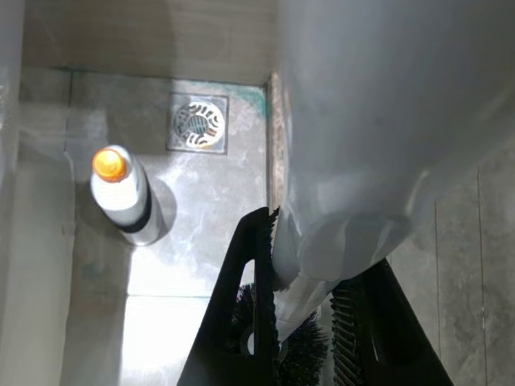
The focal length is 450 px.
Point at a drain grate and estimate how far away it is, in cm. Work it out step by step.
Position in the image: (196, 122)
Endpoints: (196, 152), (200, 93)
Apparent size = √((200 - 196)² + (152 - 93)²) = 59 px
True size ≈ 10.3 cm
Distance from the camera = focal length × true size / apparent size = 450 × 10.3 / 59 = 78.6 cm
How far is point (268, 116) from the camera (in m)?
0.759
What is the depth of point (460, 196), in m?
0.782
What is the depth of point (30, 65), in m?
0.719
